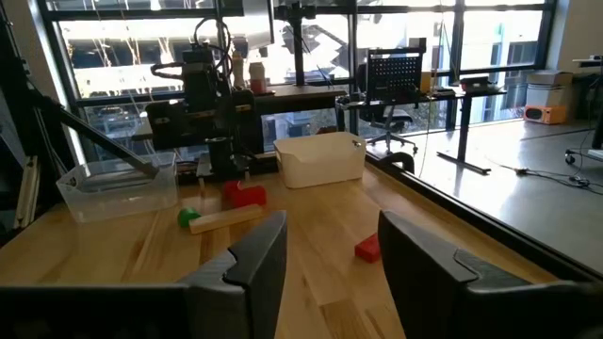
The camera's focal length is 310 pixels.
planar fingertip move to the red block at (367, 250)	69mm right and 187mm down.
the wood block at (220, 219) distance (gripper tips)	444mm.
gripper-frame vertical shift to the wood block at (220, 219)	205mm down.
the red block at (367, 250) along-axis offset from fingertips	250mm.
